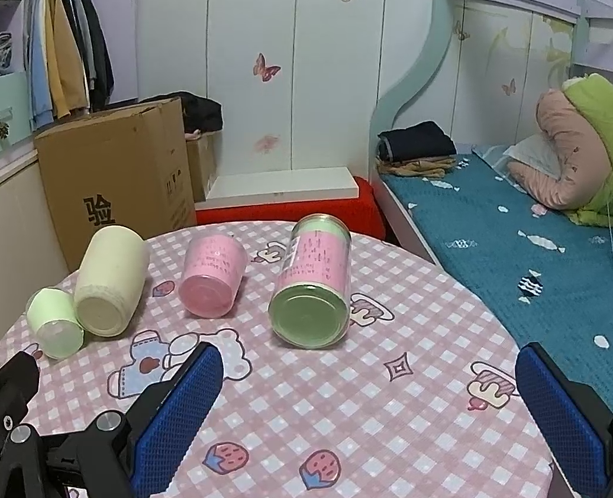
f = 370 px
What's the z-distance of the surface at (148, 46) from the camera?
about 140cm

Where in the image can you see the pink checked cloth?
(342, 427)

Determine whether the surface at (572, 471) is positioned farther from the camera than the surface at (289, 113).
no

